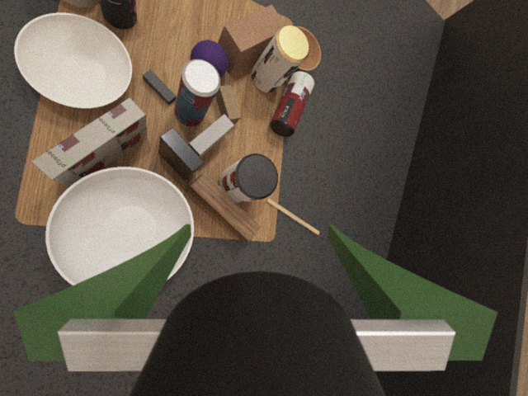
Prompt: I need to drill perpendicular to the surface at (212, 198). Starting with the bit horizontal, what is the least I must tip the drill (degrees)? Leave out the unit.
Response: 89

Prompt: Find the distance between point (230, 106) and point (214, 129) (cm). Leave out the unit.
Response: 7.3

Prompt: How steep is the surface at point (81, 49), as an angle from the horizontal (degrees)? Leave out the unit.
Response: 30

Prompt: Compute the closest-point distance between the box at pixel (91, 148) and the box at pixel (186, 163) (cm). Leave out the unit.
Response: 3.3

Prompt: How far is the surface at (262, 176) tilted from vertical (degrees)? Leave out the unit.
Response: 90

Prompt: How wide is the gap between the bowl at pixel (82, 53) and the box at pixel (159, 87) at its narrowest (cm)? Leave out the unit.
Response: 2.4

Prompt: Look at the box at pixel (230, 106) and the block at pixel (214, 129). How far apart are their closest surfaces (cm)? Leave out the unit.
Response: 1.4

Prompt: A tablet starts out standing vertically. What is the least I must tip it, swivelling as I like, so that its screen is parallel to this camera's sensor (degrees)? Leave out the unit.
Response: 66

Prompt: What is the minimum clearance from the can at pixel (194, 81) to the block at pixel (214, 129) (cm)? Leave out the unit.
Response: 2.2

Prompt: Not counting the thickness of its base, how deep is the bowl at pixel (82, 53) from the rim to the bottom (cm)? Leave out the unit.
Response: 3.6

